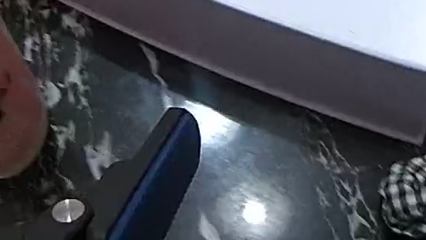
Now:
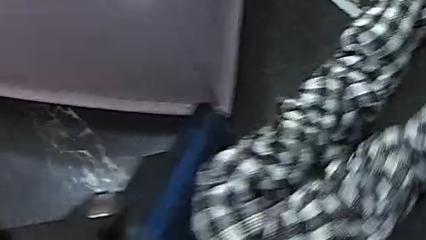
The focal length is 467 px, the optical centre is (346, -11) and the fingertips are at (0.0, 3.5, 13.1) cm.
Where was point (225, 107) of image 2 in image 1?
[421, 139]
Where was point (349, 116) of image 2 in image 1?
out of view
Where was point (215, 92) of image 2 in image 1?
[422, 130]
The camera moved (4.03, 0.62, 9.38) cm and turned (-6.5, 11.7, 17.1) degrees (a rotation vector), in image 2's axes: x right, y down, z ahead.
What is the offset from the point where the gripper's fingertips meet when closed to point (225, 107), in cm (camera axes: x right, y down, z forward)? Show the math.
Match in image 1: (421, 139)
Lens distortion: too large to triangulate
Depth by eye ≈ 12.3 cm
Right of the camera = (x - centre x) * depth / focal length = (225 - 346) * 12.3 / 467 = -3.2 cm
Down from the camera = (y - centre y) * depth / focal length = (107 - (-11)) * 12.3 / 467 = 3.1 cm
Offset = (right, down, depth) - fingertips = (-3.2, 3.1, 12.3) - (0.0, 3.5, 13.1) = (-3.2, -0.4, -0.8) cm
Between the fingers? maybe
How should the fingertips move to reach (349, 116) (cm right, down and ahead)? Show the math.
Match in image 1: out of view, so can't triangulate
Depth by eye ≈ 11.5 cm
Right of the camera = (x - centre x) * depth / focal length = (349 - 346) * 11.5 / 467 = 0.1 cm
Down from the camera = (y - centre y) * depth / focal length = (116 - (-11)) * 11.5 / 467 = 3.1 cm
Offset = (right, down, depth) - fingertips = (0.1, 3.1, 11.5) - (0.0, 3.5, 13.1) = (0.1, -0.4, -1.6) cm
Between the fingers? yes
